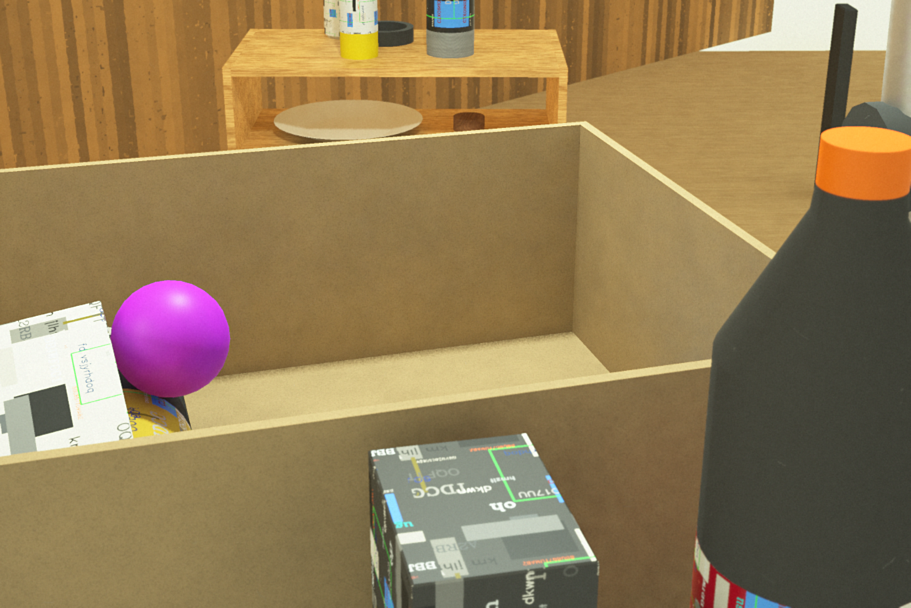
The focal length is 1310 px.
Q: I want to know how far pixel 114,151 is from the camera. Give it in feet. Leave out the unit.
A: 11.7
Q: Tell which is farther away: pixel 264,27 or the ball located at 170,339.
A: pixel 264,27
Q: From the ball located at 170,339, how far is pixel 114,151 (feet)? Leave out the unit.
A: 9.8
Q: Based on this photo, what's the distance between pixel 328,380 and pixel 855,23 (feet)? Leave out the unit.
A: 9.4
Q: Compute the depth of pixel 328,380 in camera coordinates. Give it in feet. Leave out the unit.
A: 3.1
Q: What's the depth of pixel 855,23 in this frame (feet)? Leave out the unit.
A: 11.3
